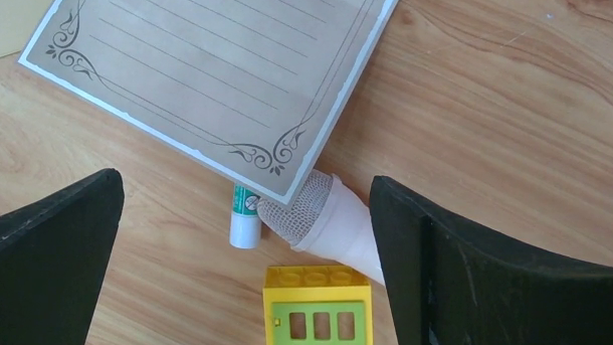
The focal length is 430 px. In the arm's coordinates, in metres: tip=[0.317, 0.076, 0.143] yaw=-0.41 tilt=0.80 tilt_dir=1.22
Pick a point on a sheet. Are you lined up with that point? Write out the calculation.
Sheet: pixel (210, 27)
Where the gripper would land, going straight down: (262, 149)
Offset right in the picture ≈ -0.033 m
Offset up in the picture ≈ 0.072 m
Picture right, in the arm's axes = (cos(yaw), sin(yaw)) = (cos(-0.41), sin(-0.41)) = (0.917, -0.399)
Picture up, in the arm's axes = (-sin(yaw), cos(yaw)) = (0.399, 0.917)
Move = offset right × picture right + offset up × picture up = -0.033 × (0.917, -0.399) + 0.072 × (0.399, 0.917) = (-0.002, 0.079) m
Goal = tip + move = (0.317, 0.076) + (-0.002, 0.079) = (0.315, 0.155) m
Length of the move = √((-0.002)² + 0.079²) = 0.079 m
Lined up (within 0.02 m)? 0.079 ≥ 0.02, so no
